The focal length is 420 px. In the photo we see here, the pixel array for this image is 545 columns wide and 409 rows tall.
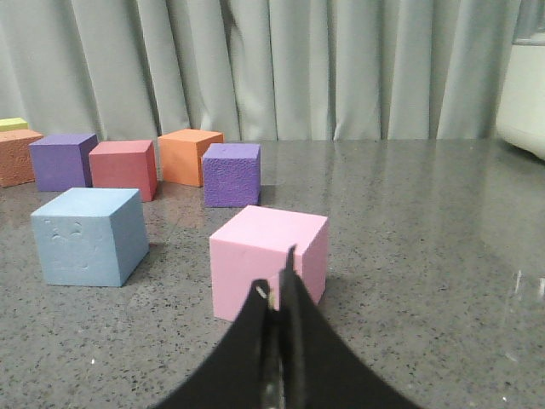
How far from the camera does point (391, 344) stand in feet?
0.84

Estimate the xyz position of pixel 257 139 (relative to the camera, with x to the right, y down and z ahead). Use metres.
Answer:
(-0.023, -0.103, 0.780)

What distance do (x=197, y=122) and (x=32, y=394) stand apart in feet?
2.00

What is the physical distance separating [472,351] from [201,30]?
0.63 metres

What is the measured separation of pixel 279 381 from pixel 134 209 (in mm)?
268

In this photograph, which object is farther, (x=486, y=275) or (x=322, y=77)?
(x=322, y=77)

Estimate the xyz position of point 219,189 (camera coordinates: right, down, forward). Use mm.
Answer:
(-56, -6, 460)

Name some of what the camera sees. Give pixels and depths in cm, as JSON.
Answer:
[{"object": "pink cube", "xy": [268, 260], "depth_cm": 25.0}]

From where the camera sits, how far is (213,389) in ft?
0.22

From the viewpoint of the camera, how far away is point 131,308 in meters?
0.30

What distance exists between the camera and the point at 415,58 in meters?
0.70

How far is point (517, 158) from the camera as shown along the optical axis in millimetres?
635

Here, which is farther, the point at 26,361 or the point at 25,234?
the point at 25,234

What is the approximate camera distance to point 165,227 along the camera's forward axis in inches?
16.52

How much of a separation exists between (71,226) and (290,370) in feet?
0.89

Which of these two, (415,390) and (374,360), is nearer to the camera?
(415,390)

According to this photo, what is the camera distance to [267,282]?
10.9 cm

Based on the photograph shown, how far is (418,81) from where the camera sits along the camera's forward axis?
28.42 inches
